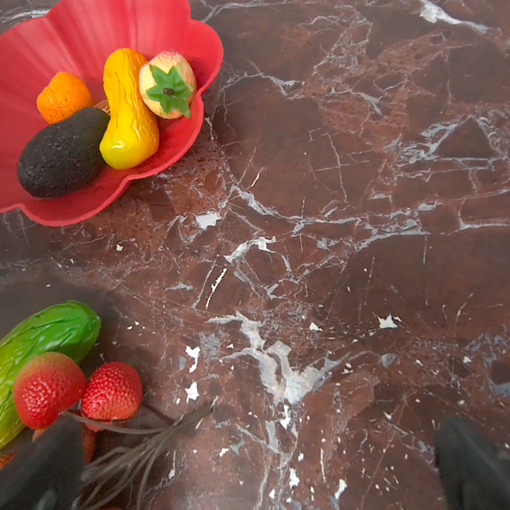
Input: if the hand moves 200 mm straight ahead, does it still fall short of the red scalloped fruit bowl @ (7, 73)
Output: Yes
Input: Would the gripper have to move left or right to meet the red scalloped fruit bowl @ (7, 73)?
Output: Left
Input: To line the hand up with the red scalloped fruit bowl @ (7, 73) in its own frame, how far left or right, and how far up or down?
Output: 243 mm to the left, 56 mm up
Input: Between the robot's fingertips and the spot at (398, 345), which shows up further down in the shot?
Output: The robot's fingertips
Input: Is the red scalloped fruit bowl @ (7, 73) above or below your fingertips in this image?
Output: Above
